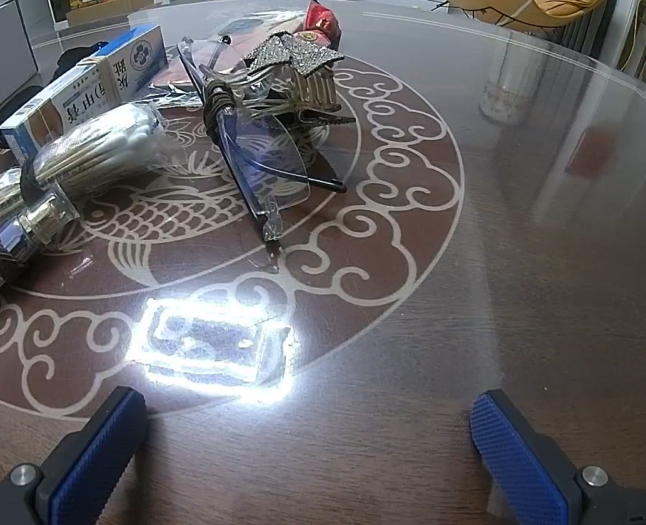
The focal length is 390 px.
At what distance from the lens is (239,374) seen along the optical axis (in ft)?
0.39

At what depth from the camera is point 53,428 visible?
0.323 ft

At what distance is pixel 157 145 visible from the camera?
0.544 ft

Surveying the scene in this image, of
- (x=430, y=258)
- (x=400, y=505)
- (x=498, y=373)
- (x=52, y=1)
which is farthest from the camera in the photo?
(x=52, y=1)

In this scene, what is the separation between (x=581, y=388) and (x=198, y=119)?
23.8 cm

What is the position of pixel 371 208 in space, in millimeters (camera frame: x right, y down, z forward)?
(21, -24, 168)

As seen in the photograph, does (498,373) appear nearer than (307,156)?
Yes

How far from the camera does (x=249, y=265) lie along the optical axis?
0.15 meters

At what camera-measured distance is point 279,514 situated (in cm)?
9.1

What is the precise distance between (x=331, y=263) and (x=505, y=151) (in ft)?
0.45

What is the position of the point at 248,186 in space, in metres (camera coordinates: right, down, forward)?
(-0.031, -0.032, 0.159)

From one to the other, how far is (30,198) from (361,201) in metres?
0.15

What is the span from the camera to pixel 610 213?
182 mm

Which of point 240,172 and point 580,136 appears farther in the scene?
point 580,136

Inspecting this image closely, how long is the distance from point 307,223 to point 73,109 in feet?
0.54

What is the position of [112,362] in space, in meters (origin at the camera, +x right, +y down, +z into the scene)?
(-0.073, 0.034, 0.117)

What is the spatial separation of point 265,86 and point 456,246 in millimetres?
104

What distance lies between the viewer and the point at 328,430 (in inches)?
4.26

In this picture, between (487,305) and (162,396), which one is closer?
(162,396)

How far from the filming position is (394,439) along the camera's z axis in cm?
10.7

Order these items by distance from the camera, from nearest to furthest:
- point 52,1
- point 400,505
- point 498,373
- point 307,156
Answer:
point 400,505
point 498,373
point 307,156
point 52,1

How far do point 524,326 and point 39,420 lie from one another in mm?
181

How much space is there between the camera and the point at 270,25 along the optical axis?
29.8 cm
